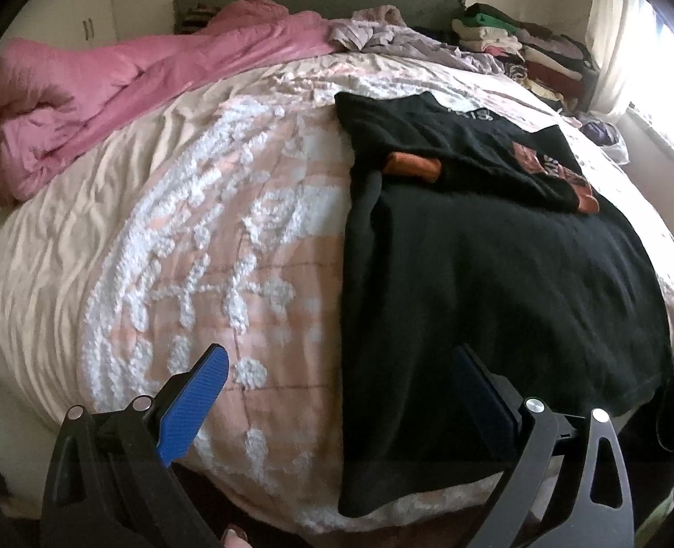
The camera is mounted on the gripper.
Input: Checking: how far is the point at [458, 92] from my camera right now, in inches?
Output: About 18 inches
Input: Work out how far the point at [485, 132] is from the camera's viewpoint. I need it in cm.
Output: About 30 centimetres
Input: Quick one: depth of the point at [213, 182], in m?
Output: About 0.23 metres
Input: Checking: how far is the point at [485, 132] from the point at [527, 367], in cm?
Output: About 32 centimetres
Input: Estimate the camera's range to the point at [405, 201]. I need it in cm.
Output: About 19 centimetres
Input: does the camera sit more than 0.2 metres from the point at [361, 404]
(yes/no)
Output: No
